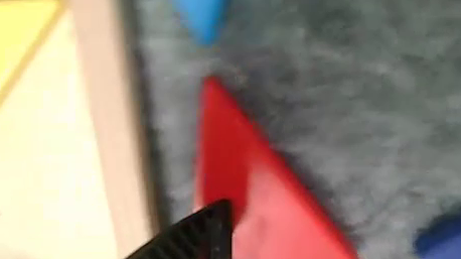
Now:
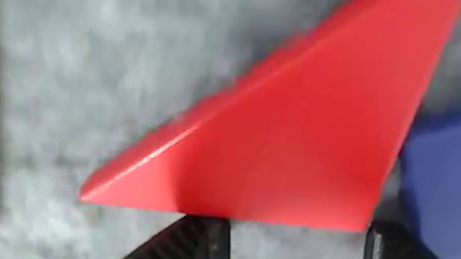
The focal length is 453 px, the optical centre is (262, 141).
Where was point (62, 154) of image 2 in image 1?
hidden
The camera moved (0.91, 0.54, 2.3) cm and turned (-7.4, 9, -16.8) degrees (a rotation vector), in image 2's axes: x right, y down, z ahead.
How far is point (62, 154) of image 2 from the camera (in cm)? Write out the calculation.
Same point in image 1: hidden, so can't triangulate
Estimated depth ≈ 11.0 cm
